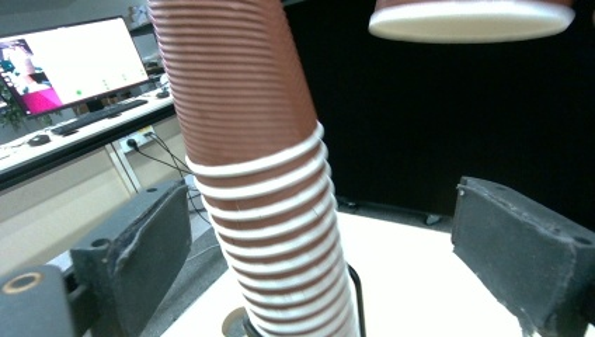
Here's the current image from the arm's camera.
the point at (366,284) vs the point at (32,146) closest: The point at (366,284)
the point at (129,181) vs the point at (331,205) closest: The point at (331,205)
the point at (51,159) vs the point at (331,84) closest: The point at (331,84)
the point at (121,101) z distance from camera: 175.4 centimeters
